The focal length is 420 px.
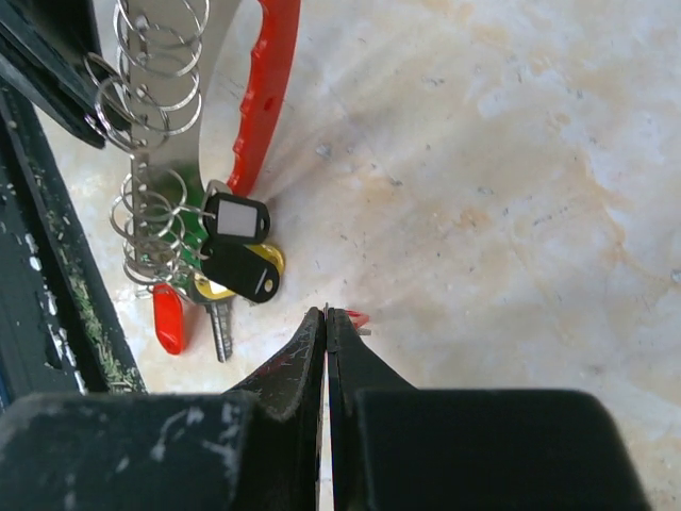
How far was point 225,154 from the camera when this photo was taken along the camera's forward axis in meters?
0.240

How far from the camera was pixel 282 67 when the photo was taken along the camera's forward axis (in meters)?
0.174

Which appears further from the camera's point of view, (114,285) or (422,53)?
(114,285)

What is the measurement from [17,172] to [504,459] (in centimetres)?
38.0

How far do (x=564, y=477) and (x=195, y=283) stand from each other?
0.190 meters

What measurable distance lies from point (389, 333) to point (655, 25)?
177 mm

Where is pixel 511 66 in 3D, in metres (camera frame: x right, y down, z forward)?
(0.080, -0.090, 0.194)

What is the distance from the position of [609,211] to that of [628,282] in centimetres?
3.1

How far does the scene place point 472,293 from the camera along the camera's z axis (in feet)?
0.629

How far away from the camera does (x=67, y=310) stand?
0.278 m

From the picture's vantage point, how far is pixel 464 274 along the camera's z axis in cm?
19.4

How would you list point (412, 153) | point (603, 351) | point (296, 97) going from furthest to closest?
point (296, 97), point (412, 153), point (603, 351)

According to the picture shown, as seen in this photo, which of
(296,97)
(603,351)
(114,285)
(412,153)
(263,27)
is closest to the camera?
(263,27)

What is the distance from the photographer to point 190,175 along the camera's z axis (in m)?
0.160

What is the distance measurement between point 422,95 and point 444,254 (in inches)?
3.16

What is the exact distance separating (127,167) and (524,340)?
249 mm

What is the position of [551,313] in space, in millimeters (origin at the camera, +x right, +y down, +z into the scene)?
(92, 24, 181)

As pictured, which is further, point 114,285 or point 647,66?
point 114,285

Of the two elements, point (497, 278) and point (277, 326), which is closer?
point (497, 278)

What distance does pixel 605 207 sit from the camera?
17.7 centimetres

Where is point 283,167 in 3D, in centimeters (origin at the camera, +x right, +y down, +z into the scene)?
(-3.1, -5.0, 22.8)

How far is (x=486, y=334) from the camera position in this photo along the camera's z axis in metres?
0.188

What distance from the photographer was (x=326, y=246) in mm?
216
